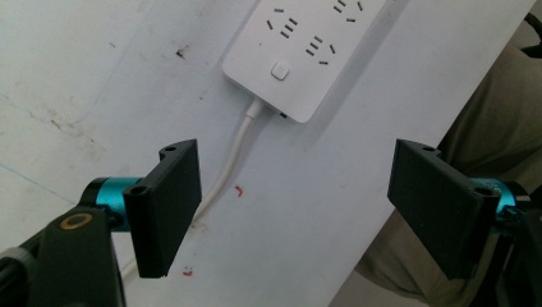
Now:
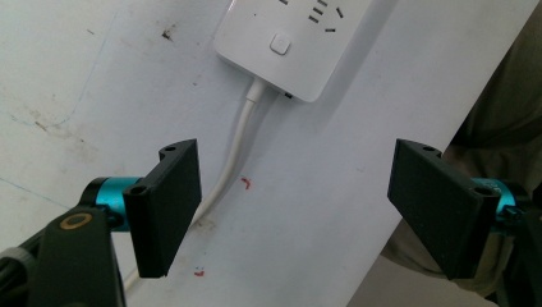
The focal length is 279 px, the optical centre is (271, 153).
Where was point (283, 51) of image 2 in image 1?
[281, 77]
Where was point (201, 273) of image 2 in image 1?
[189, 272]
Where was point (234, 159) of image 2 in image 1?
[230, 168]
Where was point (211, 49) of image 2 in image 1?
[218, 69]
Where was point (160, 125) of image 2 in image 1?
[165, 132]
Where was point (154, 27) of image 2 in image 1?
[169, 46]
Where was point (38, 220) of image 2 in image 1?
[41, 211]
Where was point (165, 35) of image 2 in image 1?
[179, 53]
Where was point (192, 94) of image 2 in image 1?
[197, 106]
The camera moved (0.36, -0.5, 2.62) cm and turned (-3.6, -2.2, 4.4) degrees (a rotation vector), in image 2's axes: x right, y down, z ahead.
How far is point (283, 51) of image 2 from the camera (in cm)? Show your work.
Same point in image 1: (281, 77)
Lens distortion: small
Without the rotation = (281, 77) rotated by (3.6, 2.2, -4.4) degrees = (285, 57)
Parallax in y = 57 - 51 = 6 px, too small to triangulate
Estimated depth ~ 19.7 cm
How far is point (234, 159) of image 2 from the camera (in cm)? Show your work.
Same point in image 1: (230, 168)
Lens distortion: small
Without the rotation = (230, 168) rotated by (3.6, 2.2, -4.4) degrees = (242, 153)
Parallax in x = 242 - 234 = 8 px, too small to triangulate
Estimated depth ~ 23.2 cm
